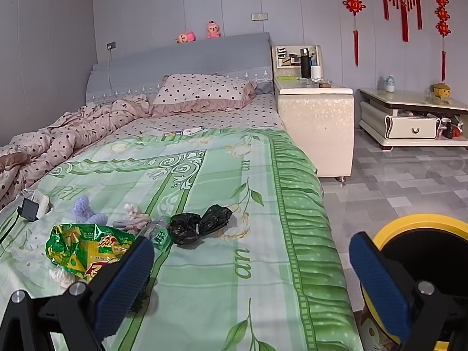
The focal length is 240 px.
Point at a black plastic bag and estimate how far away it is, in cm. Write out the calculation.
Position in the image: (187, 227)
Opposite edges: (169, 233), (229, 217)
Apparent span = √((229 - 169)² + (233 - 217)²) = 62 px
Physical span ≈ 11.3 cm
Depth = focal length · physical span / apparent span = 240 · 11.3 / 62 = 43.7 cm
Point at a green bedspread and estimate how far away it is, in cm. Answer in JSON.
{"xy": [247, 325], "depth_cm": 24.9}
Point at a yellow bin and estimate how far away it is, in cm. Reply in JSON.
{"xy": [438, 248], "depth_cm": 33.4}
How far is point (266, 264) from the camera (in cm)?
34.3
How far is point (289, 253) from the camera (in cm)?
36.3
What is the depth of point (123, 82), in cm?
207.1
